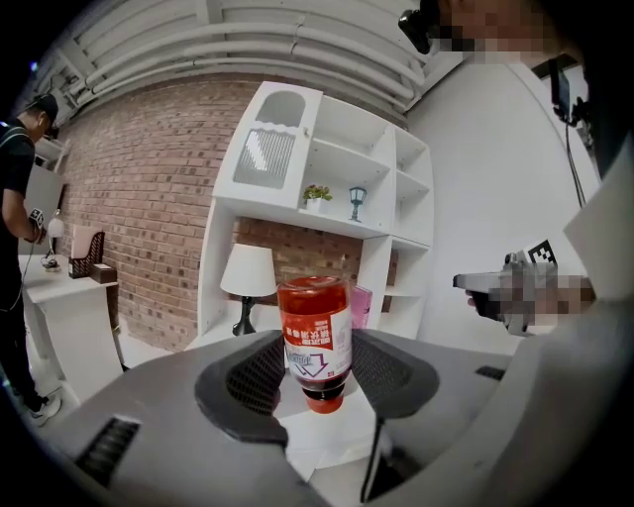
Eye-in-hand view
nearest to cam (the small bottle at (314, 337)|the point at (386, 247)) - the small bottle at (314, 337)
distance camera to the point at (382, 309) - 876 mm
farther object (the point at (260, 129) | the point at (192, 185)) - the point at (192, 185)
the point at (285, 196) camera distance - 487 mm
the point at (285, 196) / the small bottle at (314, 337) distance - 485 mm
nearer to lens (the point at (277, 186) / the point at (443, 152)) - the point at (277, 186)
